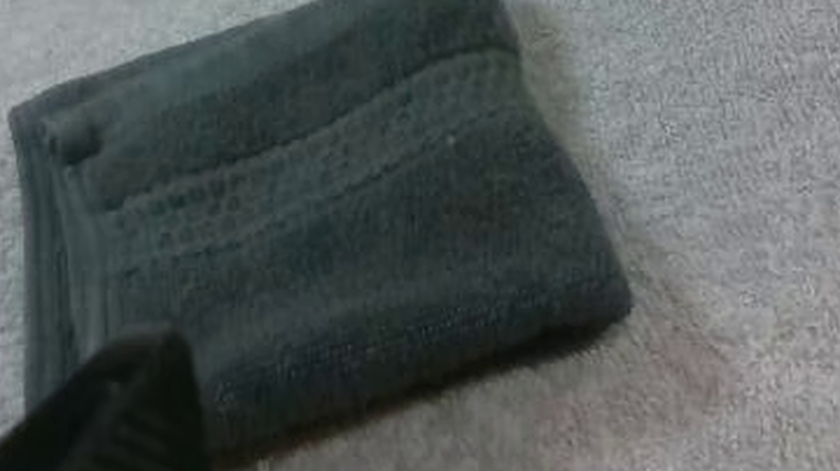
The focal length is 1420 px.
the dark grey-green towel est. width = 13.7 centimetres
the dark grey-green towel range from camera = 36.6 centimetres
